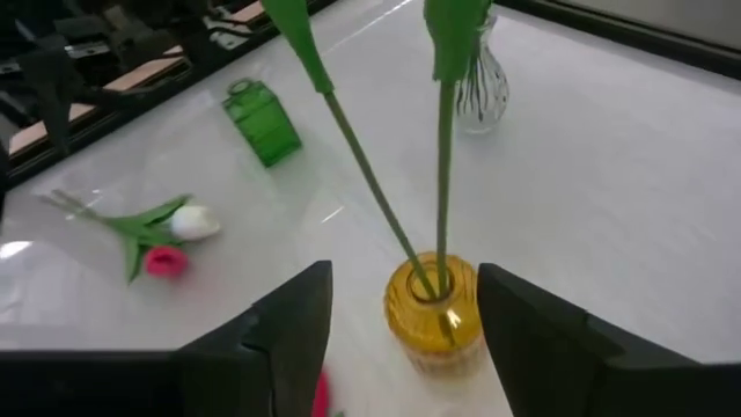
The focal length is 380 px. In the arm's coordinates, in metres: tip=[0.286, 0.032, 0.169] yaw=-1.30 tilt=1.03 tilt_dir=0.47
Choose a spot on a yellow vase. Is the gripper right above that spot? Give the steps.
Yellow vase: pixel (431, 312)
Where the gripper would land: (473, 392)
Error right in the image ~ -0.009 m
Error up in the image ~ 0.023 m
Image right, in the arm's axes = (cos(yaw), sin(yaw)) = (cos(-1.30), sin(-1.30)) = (0.267, -0.964)
Image up, in the arm's axes = (-sin(yaw), cos(yaw)) = (0.964, 0.267)
Move = error right * image right + error up * image up = -0.009 * (0.267, -0.964) + 0.023 * (0.964, 0.267) = (0.020, 0.015) m
New position = tip + move = (0.286, 0.032) + (0.020, 0.015) = (0.306, 0.047) m
Length of the move = sqrt(0.020**2 + 0.015**2) = 0.025 m
Lined up (within 0.02 m)? 0.025 >= 0.02, so no
